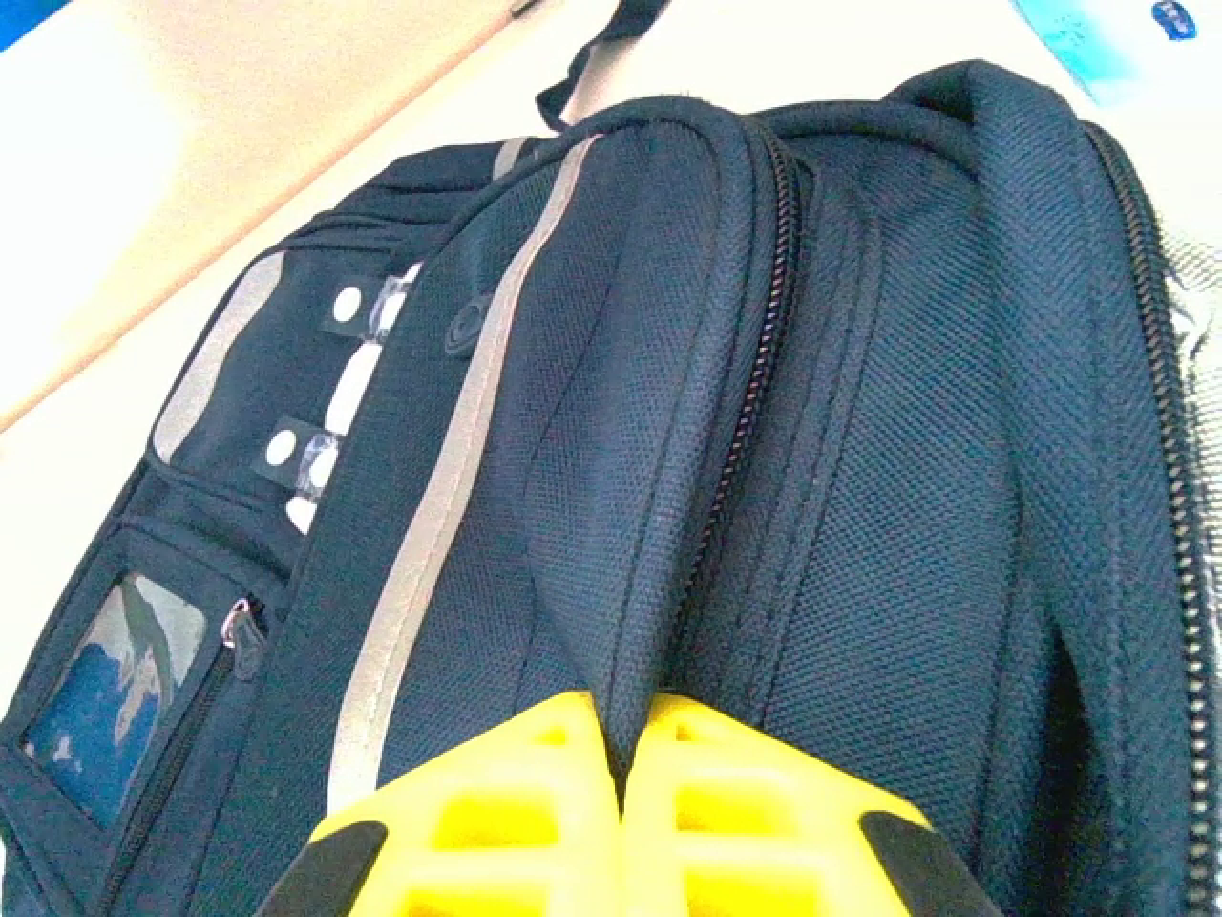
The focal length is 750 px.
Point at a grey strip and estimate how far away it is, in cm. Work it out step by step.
Position in the image: (184, 409)
Opposite edges: (158, 454), (275, 252)
Apparent span = √((275 - 158)² + (454 - 252)²) = 233 px
Real span ≈ 10.3 cm
Distance = focal length · real span / apparent span = 750 · 10.3 / 233 = 33.2 cm
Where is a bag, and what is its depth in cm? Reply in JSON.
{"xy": [778, 419], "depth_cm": 10.1}
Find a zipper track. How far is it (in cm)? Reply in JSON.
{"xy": [736, 463], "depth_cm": 9.7}
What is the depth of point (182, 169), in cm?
41.1
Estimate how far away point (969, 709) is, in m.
0.086
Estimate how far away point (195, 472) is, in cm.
30.7
